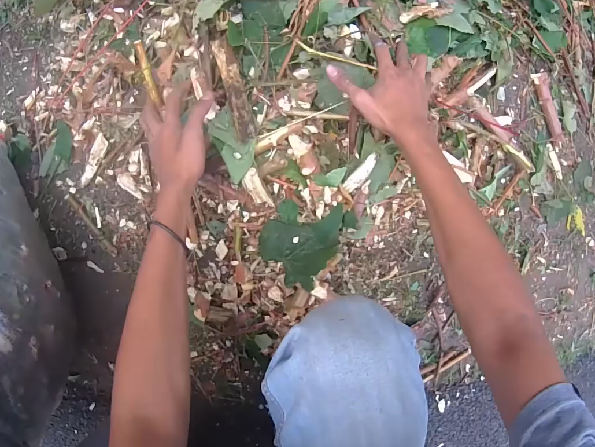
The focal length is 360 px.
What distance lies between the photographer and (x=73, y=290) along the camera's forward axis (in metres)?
0.499

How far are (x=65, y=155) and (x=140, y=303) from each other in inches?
12.66

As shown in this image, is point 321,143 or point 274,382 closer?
point 274,382

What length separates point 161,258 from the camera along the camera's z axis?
1.091 ft

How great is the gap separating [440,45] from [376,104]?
0.654ft

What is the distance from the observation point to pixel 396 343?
0.282 metres

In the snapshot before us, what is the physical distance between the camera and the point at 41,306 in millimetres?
321

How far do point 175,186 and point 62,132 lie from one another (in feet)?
0.857

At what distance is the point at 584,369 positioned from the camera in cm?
72.6

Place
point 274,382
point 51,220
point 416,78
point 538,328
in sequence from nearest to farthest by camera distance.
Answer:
1. point 538,328
2. point 274,382
3. point 416,78
4. point 51,220

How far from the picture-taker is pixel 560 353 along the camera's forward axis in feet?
2.308

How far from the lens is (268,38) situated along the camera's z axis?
426mm

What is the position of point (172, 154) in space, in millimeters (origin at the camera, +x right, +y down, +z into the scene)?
(-145, -79, 389)

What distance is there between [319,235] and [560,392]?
0.375 metres

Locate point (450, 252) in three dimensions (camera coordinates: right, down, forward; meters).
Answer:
(0.151, 0.029, 0.329)

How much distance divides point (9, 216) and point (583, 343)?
125.3 cm

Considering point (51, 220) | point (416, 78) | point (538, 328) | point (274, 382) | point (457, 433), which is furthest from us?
point (457, 433)

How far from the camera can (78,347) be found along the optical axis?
0.509 m

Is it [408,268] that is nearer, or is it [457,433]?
[408,268]

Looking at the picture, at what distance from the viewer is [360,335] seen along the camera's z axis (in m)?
0.275

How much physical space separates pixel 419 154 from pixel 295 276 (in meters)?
0.240

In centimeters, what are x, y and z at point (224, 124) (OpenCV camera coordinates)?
(-9.7, -12.9, 44.6)

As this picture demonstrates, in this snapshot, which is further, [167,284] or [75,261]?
[75,261]
